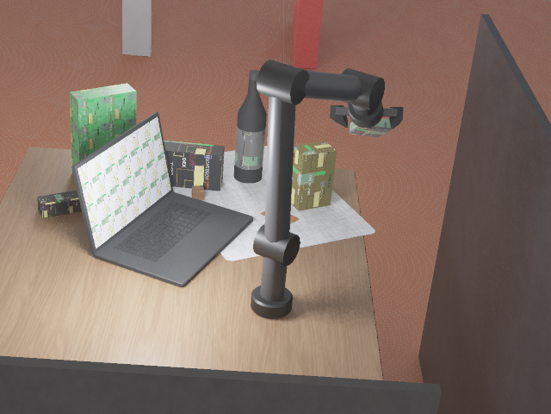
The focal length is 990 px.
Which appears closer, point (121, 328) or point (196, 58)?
point (121, 328)

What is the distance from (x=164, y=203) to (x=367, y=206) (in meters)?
1.559

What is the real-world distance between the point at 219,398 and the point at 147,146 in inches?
41.99

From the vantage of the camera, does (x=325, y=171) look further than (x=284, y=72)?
Yes

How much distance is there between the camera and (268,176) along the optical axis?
6.413 ft

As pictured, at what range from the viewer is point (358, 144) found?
172.69 inches

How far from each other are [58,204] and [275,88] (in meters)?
0.804

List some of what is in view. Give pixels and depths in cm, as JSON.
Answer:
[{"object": "box", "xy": [312, 175], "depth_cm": 248.3}]

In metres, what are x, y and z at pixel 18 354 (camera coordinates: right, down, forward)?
(-0.504, 0.288, 1.939)

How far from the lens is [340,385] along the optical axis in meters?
1.454

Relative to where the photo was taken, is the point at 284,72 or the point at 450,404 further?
the point at 450,404

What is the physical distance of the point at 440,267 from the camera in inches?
111.53

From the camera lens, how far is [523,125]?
2.076 m

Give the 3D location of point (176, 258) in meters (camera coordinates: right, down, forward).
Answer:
(-0.226, 0.117, 2.260)

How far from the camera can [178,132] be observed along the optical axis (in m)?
4.354

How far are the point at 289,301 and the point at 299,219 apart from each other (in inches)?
16.19

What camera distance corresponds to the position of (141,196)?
240.4cm

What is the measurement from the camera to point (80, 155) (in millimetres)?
2529
